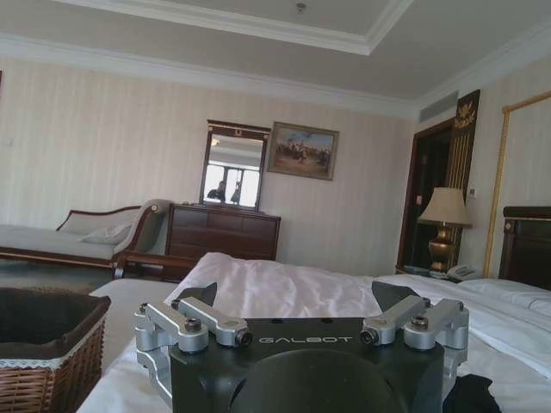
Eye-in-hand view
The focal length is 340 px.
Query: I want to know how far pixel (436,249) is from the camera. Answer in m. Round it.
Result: 2.9 m
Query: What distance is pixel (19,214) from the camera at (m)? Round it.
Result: 3.7 m
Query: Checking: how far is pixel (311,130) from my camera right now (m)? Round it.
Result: 4.0 m
